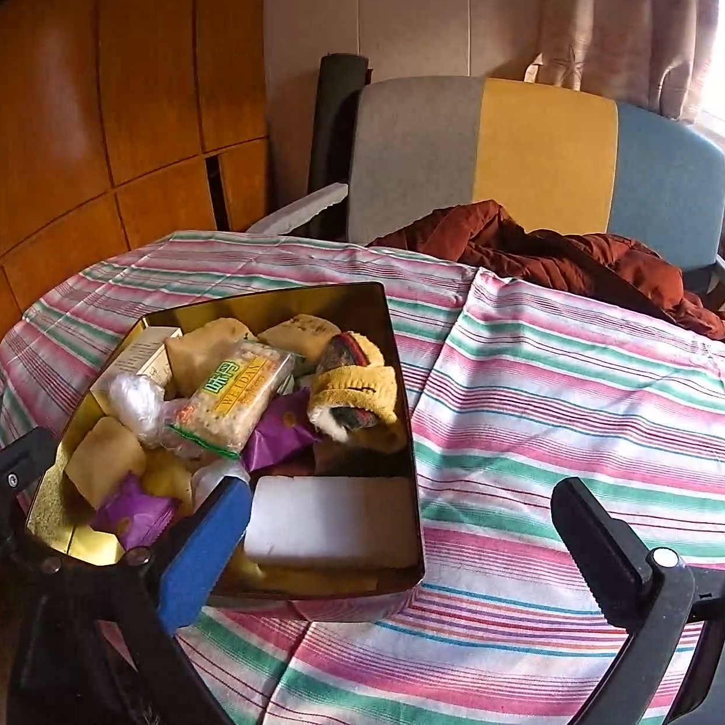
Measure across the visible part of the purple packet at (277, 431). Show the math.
Physical span ≈ 4.0 cm
Edge pixels: (269, 404), (286, 459)
Apparent span = √((286 − 269)² + (459 − 404)²) = 58 px
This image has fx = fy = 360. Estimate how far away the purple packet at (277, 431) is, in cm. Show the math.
Depth = focal length × physical span / apparent span = 360 × 4.0 / 58 = 24.8 cm
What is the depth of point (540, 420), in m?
0.28
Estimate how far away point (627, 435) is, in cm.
26.1
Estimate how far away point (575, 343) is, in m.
0.36
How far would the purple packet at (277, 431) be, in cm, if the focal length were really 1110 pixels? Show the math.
Depth = focal length × physical span / apparent span = 1110 × 4.0 / 58 = 76.6 cm
